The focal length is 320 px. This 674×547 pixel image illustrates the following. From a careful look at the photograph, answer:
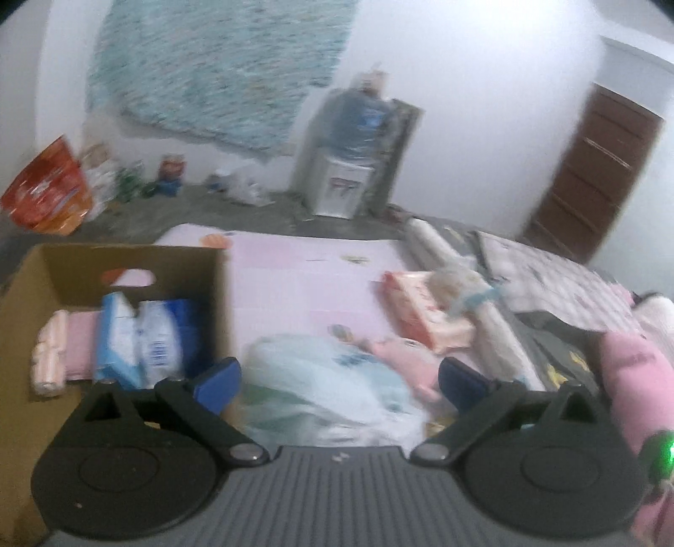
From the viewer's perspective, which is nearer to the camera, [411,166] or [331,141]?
[331,141]

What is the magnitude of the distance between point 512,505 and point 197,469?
61 millimetres

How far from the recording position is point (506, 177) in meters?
2.229

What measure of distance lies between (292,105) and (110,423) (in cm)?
180.8

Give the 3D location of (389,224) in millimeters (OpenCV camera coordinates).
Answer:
(307, -459, 2060)

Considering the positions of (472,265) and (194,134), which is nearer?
(472,265)

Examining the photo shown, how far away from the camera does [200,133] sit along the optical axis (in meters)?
1.445

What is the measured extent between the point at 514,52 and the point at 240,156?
2.013m

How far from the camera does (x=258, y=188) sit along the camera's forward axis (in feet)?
5.629

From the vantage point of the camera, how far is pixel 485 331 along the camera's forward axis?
0.541 meters

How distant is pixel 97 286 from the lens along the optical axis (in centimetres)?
33.1

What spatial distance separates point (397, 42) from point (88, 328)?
1.936 metres

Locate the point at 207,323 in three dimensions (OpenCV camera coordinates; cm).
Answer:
(-16.6, 3.7, 36.7)

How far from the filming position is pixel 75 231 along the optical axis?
1.064 metres

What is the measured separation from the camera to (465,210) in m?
2.346

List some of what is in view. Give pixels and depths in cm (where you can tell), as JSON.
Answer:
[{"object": "pale pink mat", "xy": [294, 272], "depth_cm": 58.6}, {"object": "open cardboard box", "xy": [126, 260], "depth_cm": 33.1}, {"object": "rolled pink cloth", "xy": [62, 340]}, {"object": "pink plush toy", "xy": [399, 358], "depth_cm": 40.2}, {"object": "rolled white blanket", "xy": [485, 320], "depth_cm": 54.7}]

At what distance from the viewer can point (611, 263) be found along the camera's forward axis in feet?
5.969

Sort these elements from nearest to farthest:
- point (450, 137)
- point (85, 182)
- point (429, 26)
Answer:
point (85, 182)
point (429, 26)
point (450, 137)
